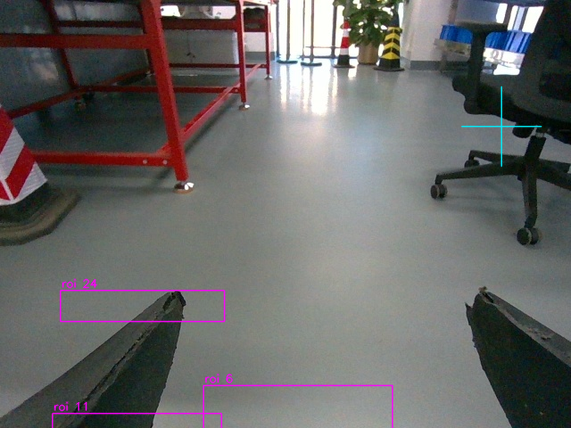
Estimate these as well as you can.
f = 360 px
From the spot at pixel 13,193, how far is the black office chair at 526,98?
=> 161.5 cm
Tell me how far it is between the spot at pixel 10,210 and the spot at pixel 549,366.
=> 145.7 cm
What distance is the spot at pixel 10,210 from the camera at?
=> 115.9 cm
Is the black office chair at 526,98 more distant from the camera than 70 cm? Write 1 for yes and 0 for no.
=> 1
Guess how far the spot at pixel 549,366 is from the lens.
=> 7.1 cm
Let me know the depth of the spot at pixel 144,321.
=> 8.6 cm
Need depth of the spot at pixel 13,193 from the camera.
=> 114.3 cm
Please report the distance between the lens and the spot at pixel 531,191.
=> 122.0 cm
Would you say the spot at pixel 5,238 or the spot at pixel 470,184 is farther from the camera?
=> The spot at pixel 470,184
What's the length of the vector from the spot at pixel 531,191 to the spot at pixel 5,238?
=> 173.6 cm
